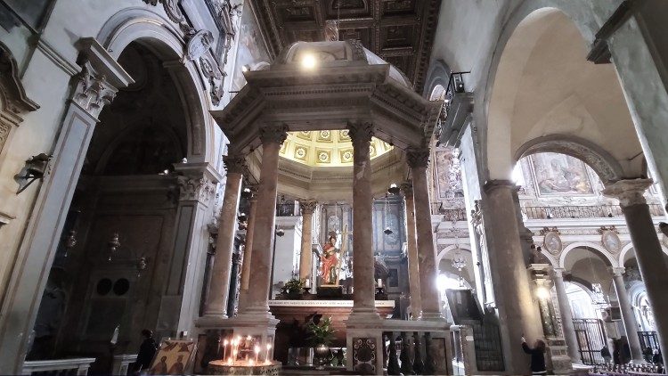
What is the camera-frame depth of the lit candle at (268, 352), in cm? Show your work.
Opposite edges: (268, 341), (266, 363)
Real size across the view ≈ 38.5 cm
Size in the image = sqrt((268 - 266)^2 + (363 - 341)^2) = 22 px
Focal length ≈ 360 px
Distance = focal length * real size / size in the image = 360 * 38.5 / 22 = 630.0 cm
